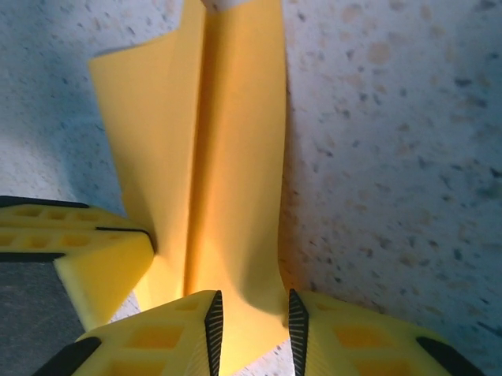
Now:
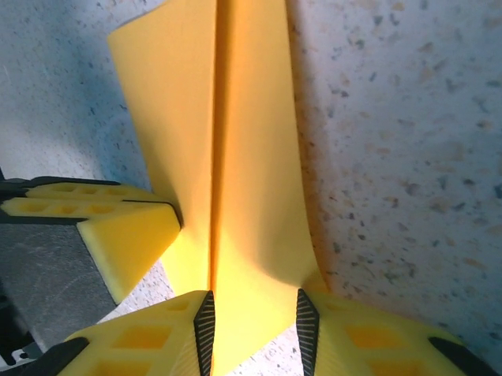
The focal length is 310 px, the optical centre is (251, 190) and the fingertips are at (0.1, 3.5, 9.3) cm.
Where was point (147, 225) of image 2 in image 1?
[123, 257]
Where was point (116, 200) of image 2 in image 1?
[89, 228]
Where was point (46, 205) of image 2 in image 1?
[13, 236]
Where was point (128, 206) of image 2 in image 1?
[103, 236]
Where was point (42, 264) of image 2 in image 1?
[10, 303]
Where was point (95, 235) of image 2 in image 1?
[72, 272]
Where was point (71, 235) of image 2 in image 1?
[46, 272]
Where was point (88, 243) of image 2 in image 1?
[64, 281]
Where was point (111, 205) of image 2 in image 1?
[85, 235]
